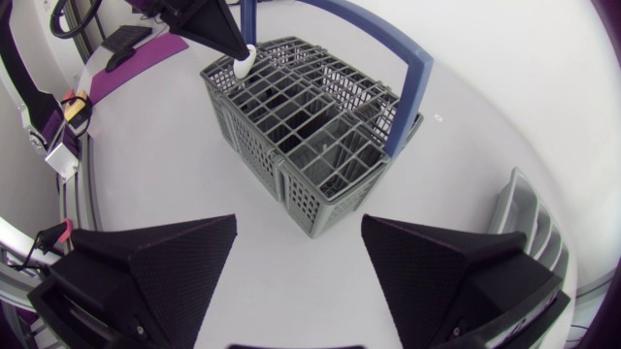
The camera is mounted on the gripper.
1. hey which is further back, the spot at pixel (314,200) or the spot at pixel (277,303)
The spot at pixel (277,303) is deeper.
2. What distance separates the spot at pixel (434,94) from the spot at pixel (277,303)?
Somewhere around 510 mm.
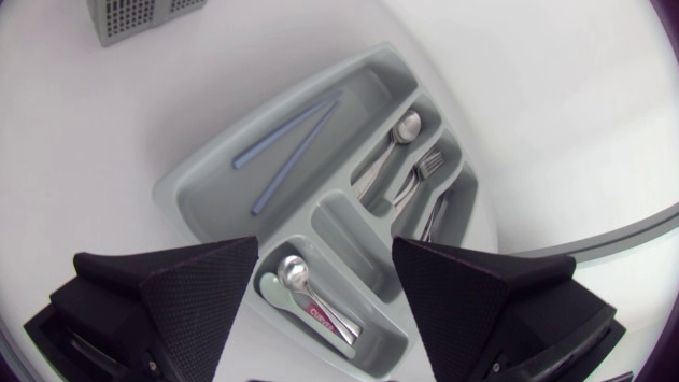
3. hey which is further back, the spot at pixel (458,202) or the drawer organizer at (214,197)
The spot at pixel (458,202) is deeper.
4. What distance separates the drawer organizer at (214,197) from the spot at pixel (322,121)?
Somewhere around 148 mm.
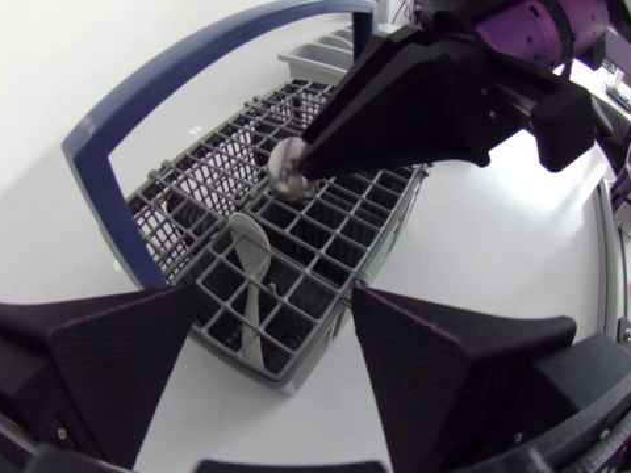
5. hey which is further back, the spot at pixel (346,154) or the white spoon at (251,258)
The white spoon at (251,258) is deeper.
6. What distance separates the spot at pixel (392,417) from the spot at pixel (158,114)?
Somewhere around 538 mm.
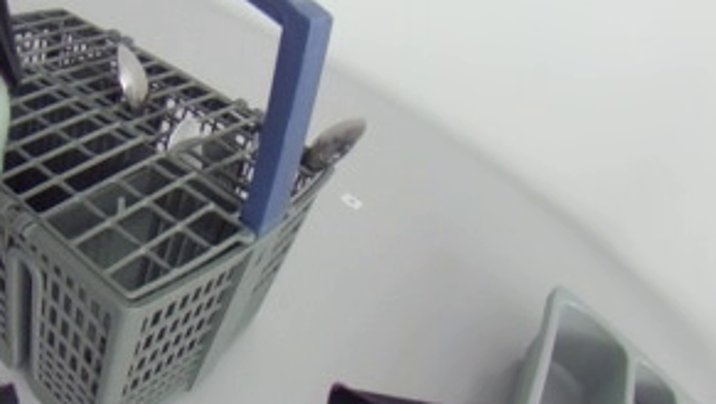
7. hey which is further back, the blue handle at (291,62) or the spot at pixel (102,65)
The spot at pixel (102,65) is deeper.
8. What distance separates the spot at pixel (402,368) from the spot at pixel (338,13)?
Somewhere around 519 mm.
